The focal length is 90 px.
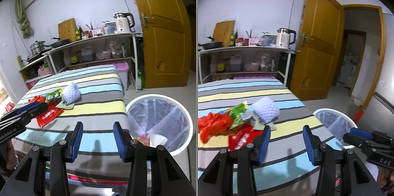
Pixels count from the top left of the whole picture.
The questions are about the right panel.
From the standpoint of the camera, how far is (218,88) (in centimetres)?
32.0

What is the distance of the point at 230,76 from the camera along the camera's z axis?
0.993m

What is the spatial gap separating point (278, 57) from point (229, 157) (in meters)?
1.403

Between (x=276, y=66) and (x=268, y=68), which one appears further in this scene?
(x=276, y=66)

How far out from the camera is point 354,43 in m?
2.273

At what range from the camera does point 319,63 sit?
126.9 centimetres

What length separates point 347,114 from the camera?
1.434 metres

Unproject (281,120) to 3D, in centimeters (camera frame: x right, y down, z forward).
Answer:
(-4.0, 6.3, 25.2)

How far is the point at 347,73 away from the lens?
307.4cm

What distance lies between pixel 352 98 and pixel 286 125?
2.583 m

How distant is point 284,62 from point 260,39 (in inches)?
18.98

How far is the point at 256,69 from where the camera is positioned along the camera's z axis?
1109 millimetres

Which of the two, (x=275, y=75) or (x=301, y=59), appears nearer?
(x=301, y=59)

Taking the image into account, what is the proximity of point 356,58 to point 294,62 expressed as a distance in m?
3.168

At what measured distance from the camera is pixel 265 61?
107.9 centimetres

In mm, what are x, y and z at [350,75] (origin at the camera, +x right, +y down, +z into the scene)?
(2260, -922, 3248)

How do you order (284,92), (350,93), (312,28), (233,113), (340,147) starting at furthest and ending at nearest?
(350,93), (312,28), (284,92), (340,147), (233,113)
